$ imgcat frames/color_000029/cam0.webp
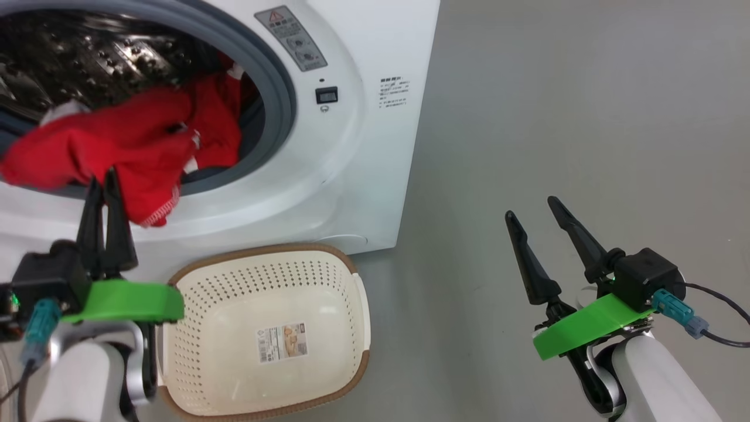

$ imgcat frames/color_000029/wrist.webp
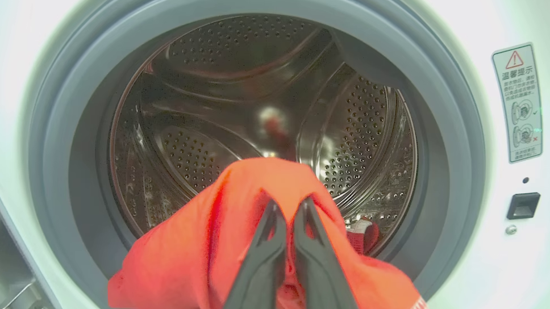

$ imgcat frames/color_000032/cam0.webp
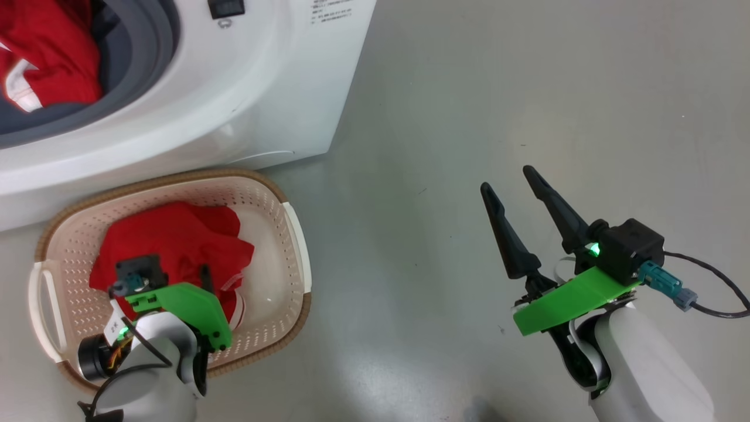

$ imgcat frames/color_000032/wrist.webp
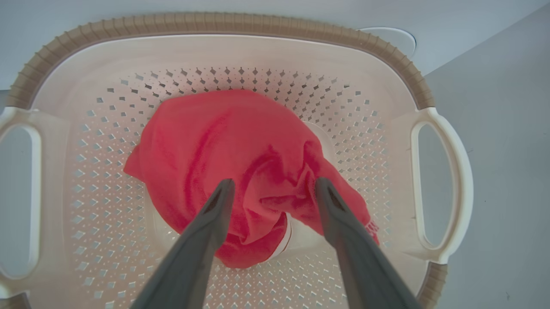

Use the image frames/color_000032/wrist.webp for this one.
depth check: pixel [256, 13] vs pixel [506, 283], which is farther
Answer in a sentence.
Between pixel [256, 13] and pixel [506, 283], the object deeper in the scene is pixel [506, 283].

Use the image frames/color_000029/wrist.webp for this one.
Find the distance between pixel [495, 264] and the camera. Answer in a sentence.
The estimated depth of pixel [495, 264] from the camera is 22.3 cm.

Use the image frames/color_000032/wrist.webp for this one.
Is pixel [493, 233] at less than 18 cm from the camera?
No

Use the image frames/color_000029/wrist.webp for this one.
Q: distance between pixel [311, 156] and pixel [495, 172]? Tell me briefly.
The distance of pixel [311, 156] from pixel [495, 172] is about 39.1 cm.

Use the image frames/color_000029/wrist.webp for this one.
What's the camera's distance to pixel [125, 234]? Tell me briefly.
Pixel [125, 234] has a depth from the camera of 28.6 cm.

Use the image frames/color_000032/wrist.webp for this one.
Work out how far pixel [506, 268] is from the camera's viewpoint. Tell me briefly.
Pixel [506, 268] lies at roughly 40.2 cm from the camera.

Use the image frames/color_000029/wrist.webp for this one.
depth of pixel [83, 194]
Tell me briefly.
The image puts pixel [83, 194] at a depth of 22.3 cm.

